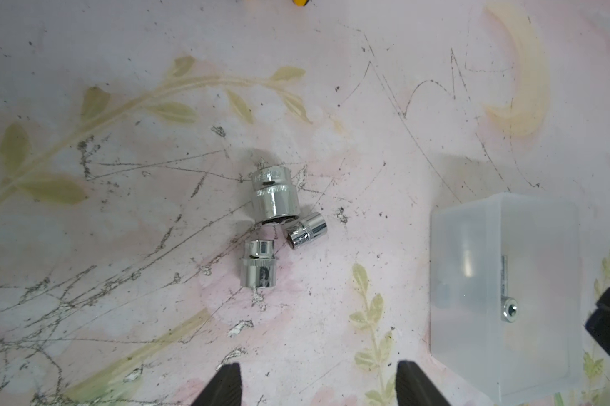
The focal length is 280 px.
the chrome socket seen at [275, 198] relative to gripper ... left by 3 cm / up by 2 cm / forward by 10 cm
